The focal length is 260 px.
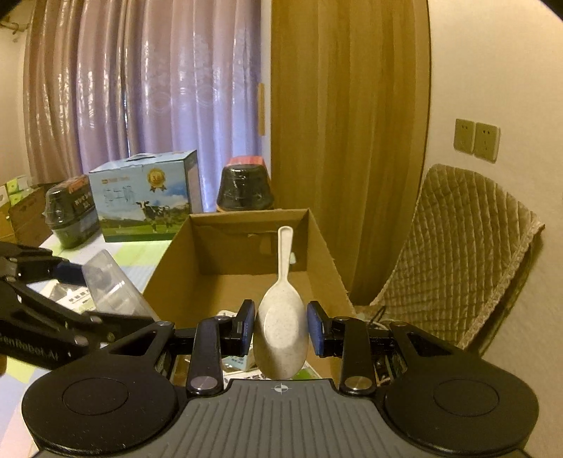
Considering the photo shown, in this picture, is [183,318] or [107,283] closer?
[107,283]

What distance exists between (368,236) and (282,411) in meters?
0.897

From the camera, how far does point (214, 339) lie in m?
0.081

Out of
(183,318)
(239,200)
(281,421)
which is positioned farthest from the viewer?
(239,200)

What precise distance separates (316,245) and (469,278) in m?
0.410

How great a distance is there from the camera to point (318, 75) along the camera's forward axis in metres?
0.619

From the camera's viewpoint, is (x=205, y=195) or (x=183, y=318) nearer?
(x=183, y=318)

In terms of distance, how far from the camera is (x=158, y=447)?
3.4 cm

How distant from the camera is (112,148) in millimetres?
1336

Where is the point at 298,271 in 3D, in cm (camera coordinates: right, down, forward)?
(3.6, 5.4, 51.2)

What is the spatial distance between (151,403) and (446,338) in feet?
2.320

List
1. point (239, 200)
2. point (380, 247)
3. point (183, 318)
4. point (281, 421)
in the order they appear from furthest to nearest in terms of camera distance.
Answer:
1. point (380, 247)
2. point (239, 200)
3. point (183, 318)
4. point (281, 421)

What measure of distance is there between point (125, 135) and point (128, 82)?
0.333 m

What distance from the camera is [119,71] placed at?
110.8 cm

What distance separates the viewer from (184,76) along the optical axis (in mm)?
1237

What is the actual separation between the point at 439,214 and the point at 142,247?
793 millimetres

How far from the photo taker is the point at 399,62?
1.979 ft

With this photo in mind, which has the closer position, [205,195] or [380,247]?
[380,247]

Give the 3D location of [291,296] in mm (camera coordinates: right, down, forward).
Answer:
(6, 29, 140)

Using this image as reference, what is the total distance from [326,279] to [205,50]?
1.496 meters

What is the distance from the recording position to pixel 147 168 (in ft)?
1.764

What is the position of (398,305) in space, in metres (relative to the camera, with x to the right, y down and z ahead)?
(0.398, 0.211, 0.807)

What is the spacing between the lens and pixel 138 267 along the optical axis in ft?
1.731
